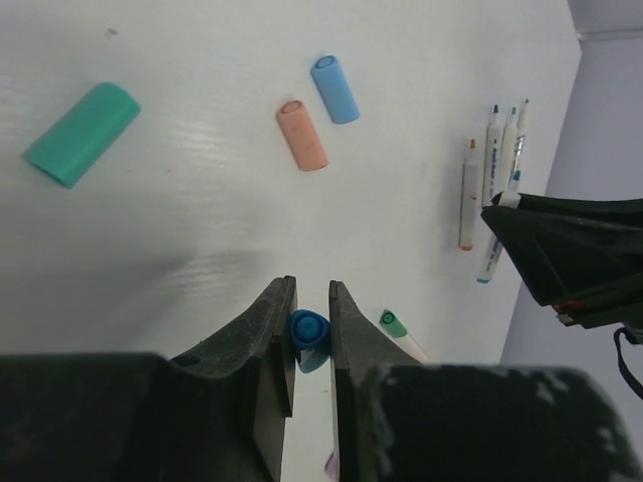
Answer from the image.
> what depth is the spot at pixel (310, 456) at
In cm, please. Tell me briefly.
26.1 cm, roughly.
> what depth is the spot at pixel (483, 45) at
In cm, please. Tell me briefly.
31.6 cm, roughly.
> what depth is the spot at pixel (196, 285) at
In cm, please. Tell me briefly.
15.4 cm, roughly.
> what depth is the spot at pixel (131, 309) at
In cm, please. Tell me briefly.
13.5 cm, roughly.
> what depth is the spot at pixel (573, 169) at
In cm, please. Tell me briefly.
70.7 cm, roughly.
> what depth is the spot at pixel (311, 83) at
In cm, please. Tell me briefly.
17.7 cm, roughly.
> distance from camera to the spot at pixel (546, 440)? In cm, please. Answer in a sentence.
That's 3.0 cm.
